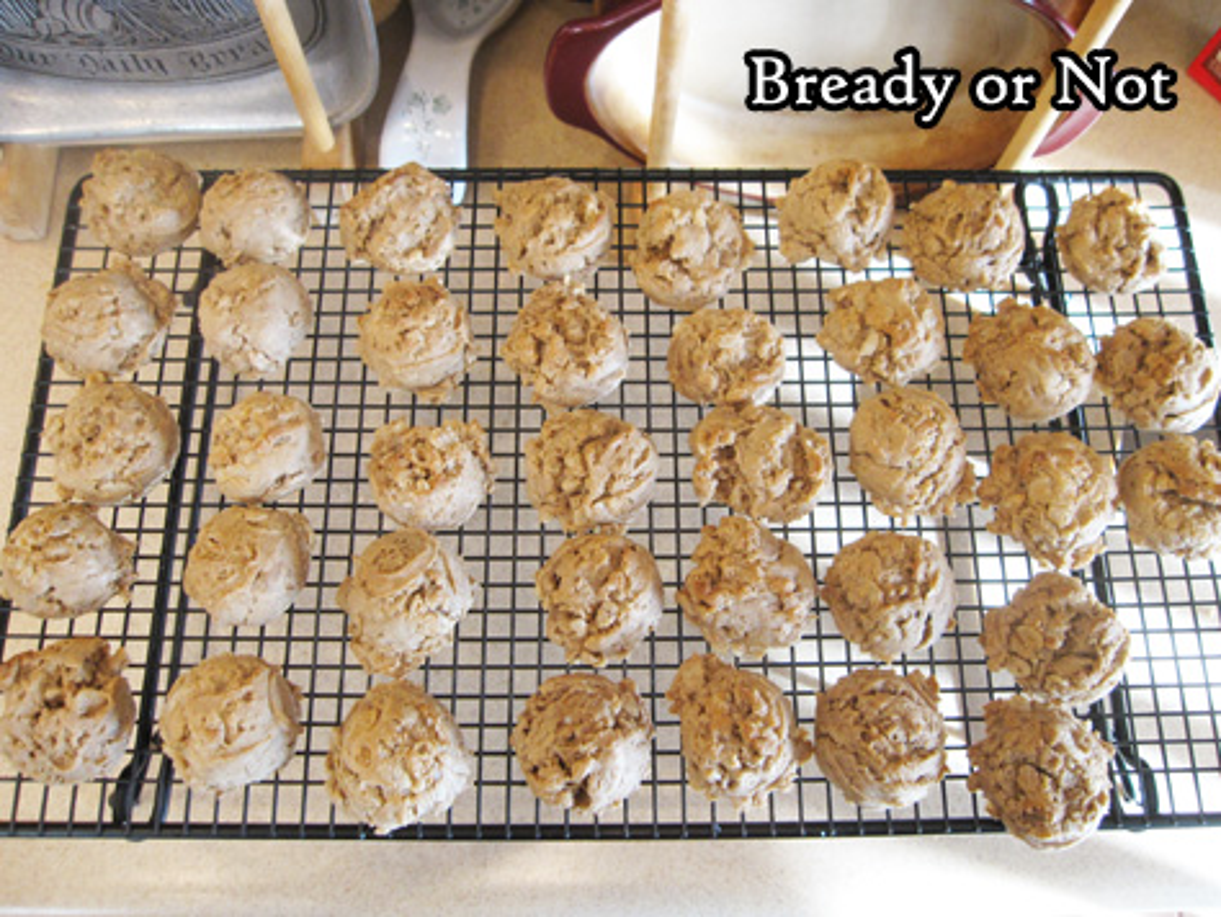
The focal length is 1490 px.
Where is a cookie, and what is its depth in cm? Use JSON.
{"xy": [397, 758], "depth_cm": 48.2}
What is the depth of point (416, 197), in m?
0.54
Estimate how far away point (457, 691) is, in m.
0.60
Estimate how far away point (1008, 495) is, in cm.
52.3
